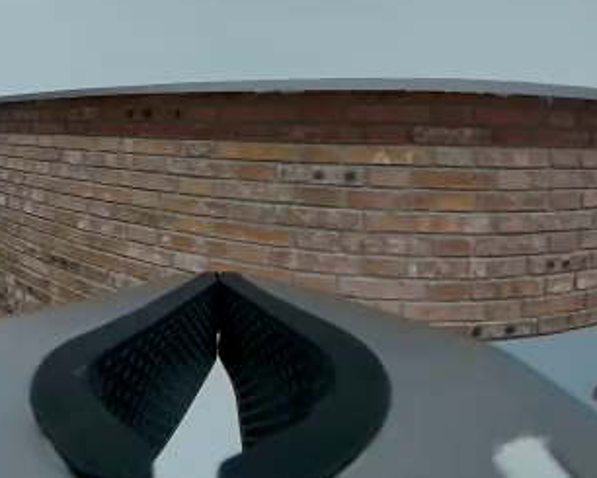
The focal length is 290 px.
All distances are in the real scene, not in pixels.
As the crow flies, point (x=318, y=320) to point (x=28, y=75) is one hundred thirty centimetres.
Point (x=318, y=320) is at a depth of nine centimetres.
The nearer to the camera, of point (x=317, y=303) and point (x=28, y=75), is point (x=317, y=303).
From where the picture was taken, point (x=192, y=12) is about sixty-one centimetres away.
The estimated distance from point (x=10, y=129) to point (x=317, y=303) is one hundred fifty-seven centimetres.
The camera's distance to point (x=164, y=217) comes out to eighty-five centimetres.
